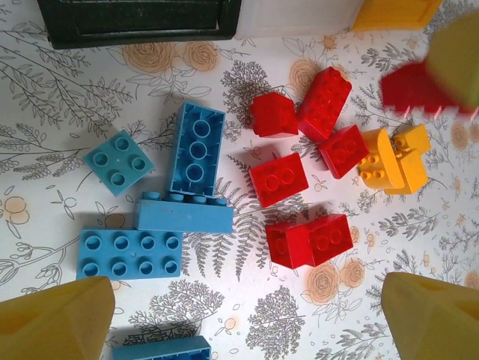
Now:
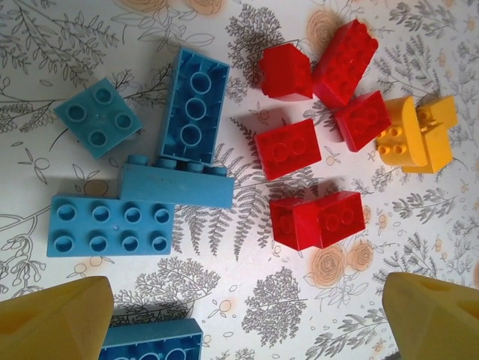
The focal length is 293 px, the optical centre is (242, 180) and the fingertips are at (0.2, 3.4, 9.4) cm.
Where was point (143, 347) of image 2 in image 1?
out of view
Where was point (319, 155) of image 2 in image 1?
[306, 183]
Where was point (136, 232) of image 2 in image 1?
[150, 258]
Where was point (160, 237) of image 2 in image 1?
[171, 261]
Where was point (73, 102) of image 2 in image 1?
[98, 151]
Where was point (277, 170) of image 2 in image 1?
[270, 198]
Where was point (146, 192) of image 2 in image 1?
[158, 222]
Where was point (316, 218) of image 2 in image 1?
[307, 239]
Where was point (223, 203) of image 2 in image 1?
[224, 229]
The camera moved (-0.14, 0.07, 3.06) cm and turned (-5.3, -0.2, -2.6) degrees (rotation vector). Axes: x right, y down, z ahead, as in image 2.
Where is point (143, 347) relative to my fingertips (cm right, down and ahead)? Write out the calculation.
Match in image 1: out of view, so can't triangulate
Depth ≈ 17.2 cm
Right of the camera = (x - centre x) · depth / focal length = (143 - 242) · 17.2 / 293 = -5.8 cm
Down from the camera = (y - centre y) · depth / focal length = (347 - 180) · 17.2 / 293 = 9.8 cm
Offset = (right, down, depth) - fingertips = (-5.8, 9.8, 17.2) - (0.2, 3.4, 9.4) = (-6.0, 6.4, 7.8) cm
Is that point where the fingertips would close? no
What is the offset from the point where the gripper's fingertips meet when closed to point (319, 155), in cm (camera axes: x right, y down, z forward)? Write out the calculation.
Match in image 1: (306, 183)
Lens distortion: small
Corrected for the turn = (306, 183) rotated by (5.3, 0.2, 2.6) degrees = (308, 159)
Parallax in x = 308 - 319 = -11 px
Pixels from centre = 308 - 242 = 66 px
Depth = (focal length · move right - pixels from centre · move ahead) / parallax = (293 · (-0.14) - 66 · 3.06) / (-11) = (-41.02 - 201.96) / (-11) = -242.98 / (-11) = 22.1 cm
Right of the camera = (x - centre x) · depth / focal length = (319 - 242) · 22.1 / 293 = 5.8 cm
Down from the camera = (y - centre y) · depth / focal length = (155 - 180) · 22.1 / 293 = -1.9 cm
Offset = (right, down, depth) - fingertips = (5.8, -1.9, 22.1) - (0.2, 3.4, 9.4) = (5.6, -5.3, 12.7) cm
Is that point where the fingertips would close? no
